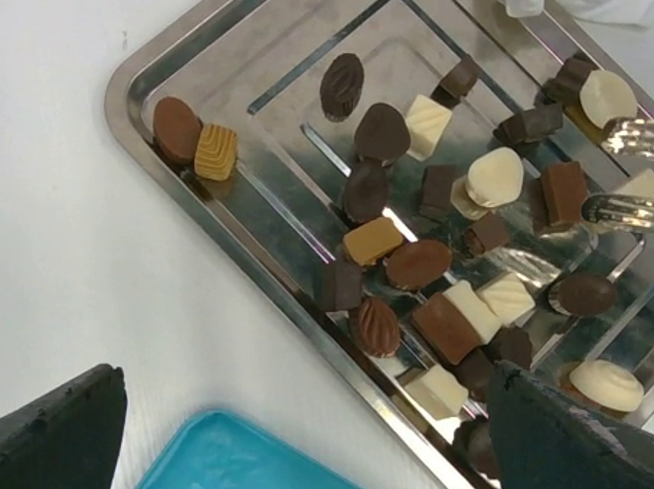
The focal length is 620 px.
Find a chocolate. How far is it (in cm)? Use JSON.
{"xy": [419, 263], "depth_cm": 34.0}
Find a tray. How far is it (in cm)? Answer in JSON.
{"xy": [369, 22], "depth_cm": 37.8}
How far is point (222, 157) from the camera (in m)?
0.332
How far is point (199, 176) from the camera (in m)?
0.351
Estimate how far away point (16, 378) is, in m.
0.326
